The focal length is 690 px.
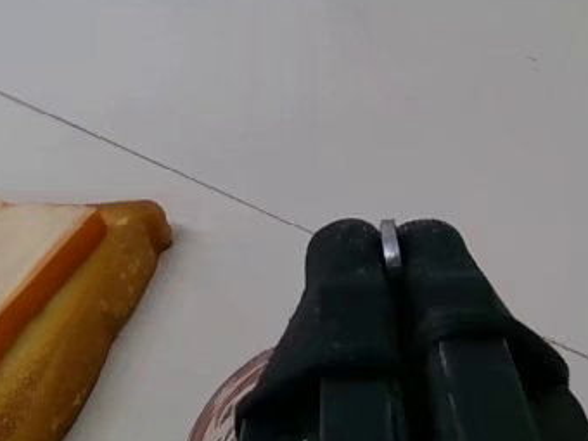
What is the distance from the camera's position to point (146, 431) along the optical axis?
8.90 inches

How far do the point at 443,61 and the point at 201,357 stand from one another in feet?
0.64

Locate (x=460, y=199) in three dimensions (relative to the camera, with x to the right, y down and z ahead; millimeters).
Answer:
(66, -8, 268)

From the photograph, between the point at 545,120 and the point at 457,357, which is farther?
the point at 545,120

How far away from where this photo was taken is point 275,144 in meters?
0.32

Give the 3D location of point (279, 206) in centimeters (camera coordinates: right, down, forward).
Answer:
(-0.6, -0.6, 29.0)

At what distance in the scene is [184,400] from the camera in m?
0.23

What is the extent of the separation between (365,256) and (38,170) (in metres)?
0.31

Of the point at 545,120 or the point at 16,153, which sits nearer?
the point at 545,120

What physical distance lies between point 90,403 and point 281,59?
8.65 inches

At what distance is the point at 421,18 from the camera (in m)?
0.38

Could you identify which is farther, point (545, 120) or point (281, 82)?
point (281, 82)

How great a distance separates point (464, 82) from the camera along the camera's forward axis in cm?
32.5

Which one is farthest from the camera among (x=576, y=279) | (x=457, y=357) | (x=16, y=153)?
(x=16, y=153)

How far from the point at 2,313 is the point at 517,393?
0.21m

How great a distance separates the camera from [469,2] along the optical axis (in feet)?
1.24

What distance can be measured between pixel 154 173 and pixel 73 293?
3.64 inches

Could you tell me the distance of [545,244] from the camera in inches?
9.47

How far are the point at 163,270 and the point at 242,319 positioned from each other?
0.05 m

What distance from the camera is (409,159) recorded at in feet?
0.96

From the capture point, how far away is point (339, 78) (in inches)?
13.87

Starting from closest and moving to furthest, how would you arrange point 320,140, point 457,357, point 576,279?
point 457,357 < point 576,279 < point 320,140

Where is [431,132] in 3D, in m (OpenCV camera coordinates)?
(0.062, -0.040, 0.302)
